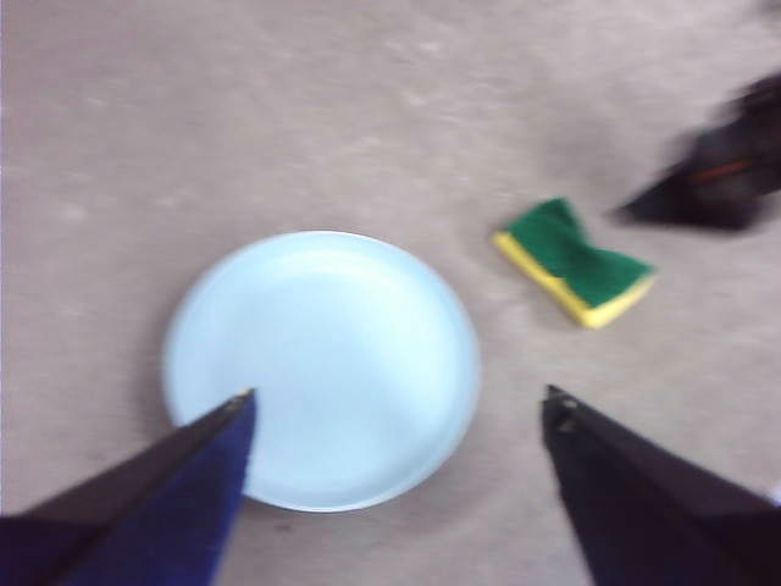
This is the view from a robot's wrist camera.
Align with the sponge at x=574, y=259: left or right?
Should be right.
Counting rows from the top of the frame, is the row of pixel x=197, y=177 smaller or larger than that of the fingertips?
The row number is smaller for pixel x=197, y=177.
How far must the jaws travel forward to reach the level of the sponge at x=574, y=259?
Something like 30.2cm.
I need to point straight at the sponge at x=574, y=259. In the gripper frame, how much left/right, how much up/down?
You'd move 13.7cm to the right and 5.5cm down.
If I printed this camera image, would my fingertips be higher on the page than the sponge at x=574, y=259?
No.
